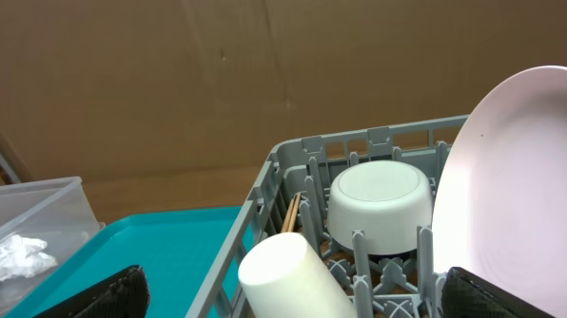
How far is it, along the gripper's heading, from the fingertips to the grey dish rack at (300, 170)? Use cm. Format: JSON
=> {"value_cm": 35.4}
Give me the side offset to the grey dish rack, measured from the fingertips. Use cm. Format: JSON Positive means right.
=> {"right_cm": 0.7}
